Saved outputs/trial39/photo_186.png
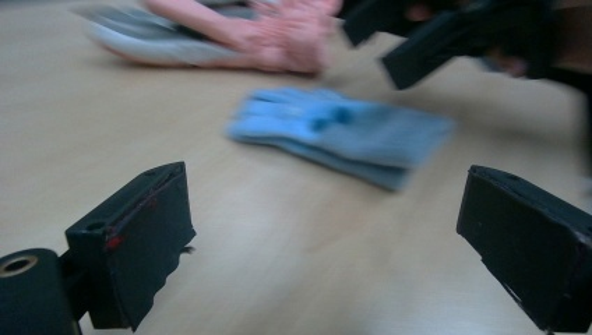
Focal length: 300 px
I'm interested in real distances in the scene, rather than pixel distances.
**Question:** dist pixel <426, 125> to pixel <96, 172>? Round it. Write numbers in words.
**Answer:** Eight inches.

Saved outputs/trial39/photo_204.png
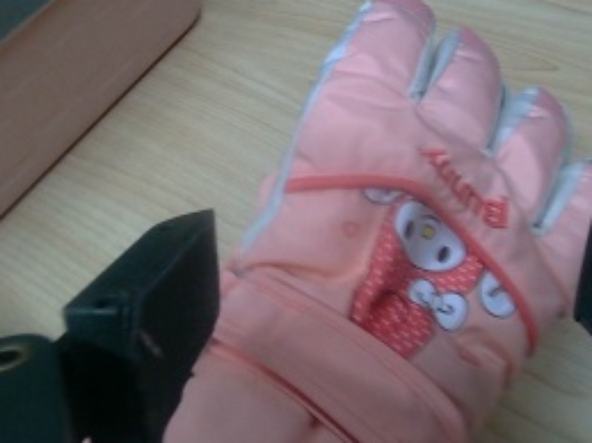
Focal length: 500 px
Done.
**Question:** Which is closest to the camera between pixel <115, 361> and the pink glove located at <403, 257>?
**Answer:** Pixel <115, 361>.

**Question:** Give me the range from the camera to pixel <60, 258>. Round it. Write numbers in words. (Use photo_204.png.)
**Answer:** Ten inches.

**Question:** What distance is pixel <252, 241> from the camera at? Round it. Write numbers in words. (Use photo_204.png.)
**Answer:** Six inches.

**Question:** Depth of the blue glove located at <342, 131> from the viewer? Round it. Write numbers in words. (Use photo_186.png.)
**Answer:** Eight inches.

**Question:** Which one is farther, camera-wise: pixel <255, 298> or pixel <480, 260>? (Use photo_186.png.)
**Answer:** Pixel <480, 260>.

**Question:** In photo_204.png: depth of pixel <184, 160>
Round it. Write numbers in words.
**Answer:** Eleven inches.

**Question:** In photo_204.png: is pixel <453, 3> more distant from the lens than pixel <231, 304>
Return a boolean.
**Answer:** True

